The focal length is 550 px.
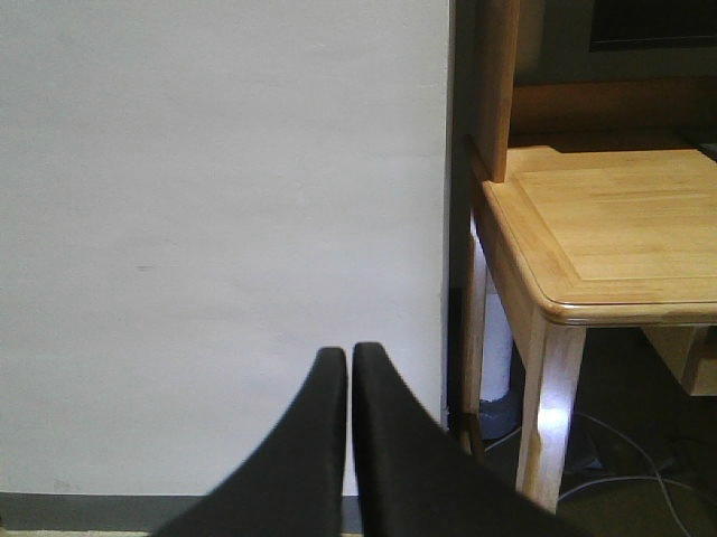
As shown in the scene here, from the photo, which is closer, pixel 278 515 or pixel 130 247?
pixel 278 515

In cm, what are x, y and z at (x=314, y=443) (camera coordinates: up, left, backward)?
(-2.8, 0.5, -8.0)

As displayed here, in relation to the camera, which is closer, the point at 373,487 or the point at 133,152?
the point at 373,487

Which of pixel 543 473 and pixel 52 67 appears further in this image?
pixel 52 67

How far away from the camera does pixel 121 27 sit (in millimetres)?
687

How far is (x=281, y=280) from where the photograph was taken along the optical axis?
0.84 metres

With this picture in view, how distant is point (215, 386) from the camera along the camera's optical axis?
3.093 ft

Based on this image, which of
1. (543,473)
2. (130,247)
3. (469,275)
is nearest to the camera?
(543,473)

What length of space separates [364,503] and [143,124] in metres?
0.73

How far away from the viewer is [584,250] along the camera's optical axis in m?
0.58

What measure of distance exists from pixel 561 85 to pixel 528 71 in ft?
0.19

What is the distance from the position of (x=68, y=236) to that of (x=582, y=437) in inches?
44.41

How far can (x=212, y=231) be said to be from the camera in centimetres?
81.0

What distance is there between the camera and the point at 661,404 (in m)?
1.35

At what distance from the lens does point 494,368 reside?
1.20m

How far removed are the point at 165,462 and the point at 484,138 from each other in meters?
0.80

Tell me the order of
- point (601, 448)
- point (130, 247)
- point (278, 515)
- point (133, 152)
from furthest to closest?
point (601, 448)
point (130, 247)
point (133, 152)
point (278, 515)

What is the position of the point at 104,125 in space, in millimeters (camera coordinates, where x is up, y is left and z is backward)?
(160, 323, -746)

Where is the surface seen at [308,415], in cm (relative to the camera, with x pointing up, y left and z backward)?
(-2.7, 0.6, -8.8)

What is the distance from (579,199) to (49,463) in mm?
1040

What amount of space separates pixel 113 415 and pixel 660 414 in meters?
1.20

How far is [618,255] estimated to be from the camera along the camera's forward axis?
0.57 metres

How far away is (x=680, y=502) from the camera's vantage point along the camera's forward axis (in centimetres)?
111.6
